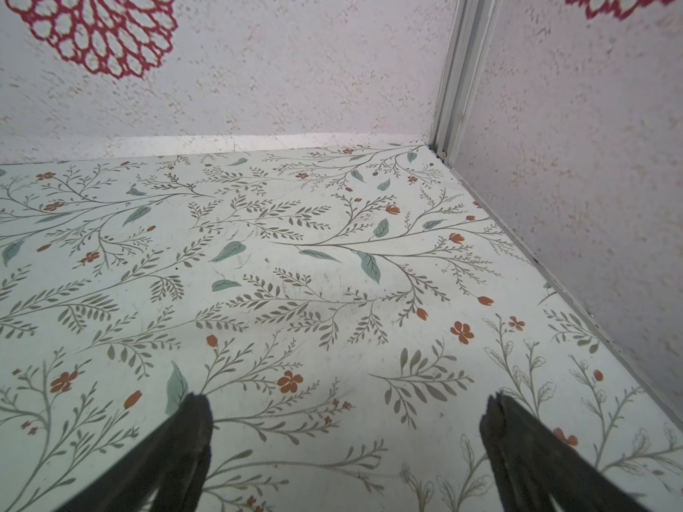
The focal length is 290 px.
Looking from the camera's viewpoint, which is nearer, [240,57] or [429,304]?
[429,304]

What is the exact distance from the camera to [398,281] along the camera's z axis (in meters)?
0.24

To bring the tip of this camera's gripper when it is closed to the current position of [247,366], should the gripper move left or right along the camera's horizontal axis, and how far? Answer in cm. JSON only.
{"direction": "left", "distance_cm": 6.5}

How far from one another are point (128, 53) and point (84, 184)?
0.536 feet

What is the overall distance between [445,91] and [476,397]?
42.7 cm

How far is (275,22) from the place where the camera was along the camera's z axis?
0.37m

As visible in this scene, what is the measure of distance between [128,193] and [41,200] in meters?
0.08

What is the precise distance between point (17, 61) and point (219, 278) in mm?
378

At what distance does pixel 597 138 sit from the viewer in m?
0.26

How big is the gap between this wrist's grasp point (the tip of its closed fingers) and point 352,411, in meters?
0.09

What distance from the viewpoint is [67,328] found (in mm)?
212

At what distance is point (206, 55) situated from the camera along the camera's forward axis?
0.38m

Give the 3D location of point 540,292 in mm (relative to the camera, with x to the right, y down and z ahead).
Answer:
(170, 29, 238)

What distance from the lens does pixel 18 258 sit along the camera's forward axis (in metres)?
0.26

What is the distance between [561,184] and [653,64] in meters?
0.11

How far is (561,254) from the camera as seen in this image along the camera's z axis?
1.007 feet

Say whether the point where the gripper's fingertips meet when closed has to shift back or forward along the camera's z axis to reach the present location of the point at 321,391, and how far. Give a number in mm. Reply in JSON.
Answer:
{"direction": "forward", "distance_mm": 87}

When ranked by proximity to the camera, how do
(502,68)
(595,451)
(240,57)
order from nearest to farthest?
1. (595,451)
2. (502,68)
3. (240,57)

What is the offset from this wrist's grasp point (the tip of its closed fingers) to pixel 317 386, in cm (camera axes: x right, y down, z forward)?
(-1.8, 3.0, 9.0)

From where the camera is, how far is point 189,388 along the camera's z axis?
18.4 cm

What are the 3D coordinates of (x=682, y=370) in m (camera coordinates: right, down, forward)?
(0.268, 0.084, 0.214)

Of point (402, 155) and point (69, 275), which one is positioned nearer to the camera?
point (69, 275)

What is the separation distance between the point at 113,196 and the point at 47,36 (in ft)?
0.65

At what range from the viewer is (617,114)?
0.24m

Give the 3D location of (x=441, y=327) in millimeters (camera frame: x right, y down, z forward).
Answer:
(76, 51, 215)

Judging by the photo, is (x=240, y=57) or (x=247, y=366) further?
(x=240, y=57)

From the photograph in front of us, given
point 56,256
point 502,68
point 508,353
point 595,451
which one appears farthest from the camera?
point 502,68
